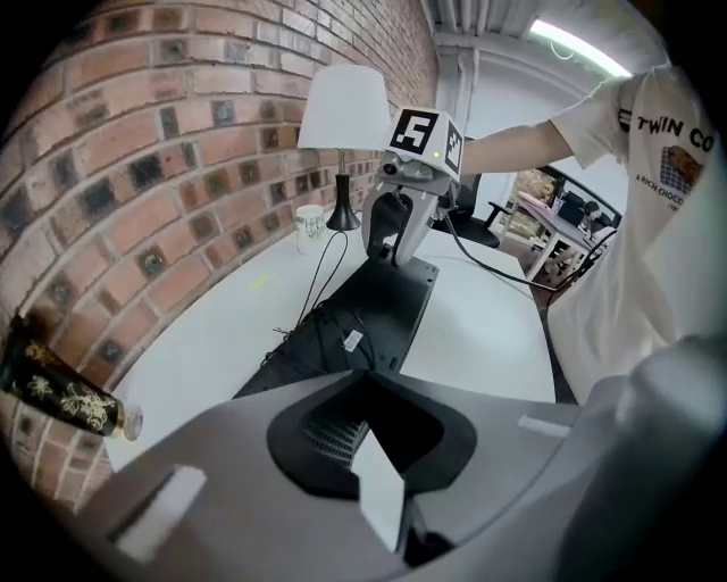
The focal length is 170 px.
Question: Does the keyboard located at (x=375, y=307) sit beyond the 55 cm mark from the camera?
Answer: nope

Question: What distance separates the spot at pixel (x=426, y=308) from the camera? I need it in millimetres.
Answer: 260 mm

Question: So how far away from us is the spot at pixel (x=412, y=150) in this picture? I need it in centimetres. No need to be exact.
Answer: 16 cm

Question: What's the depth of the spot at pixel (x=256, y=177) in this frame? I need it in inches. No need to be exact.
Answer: 11 in

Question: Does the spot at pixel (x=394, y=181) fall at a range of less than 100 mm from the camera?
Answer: nope

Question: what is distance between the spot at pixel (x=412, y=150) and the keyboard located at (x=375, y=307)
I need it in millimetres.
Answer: 198 mm

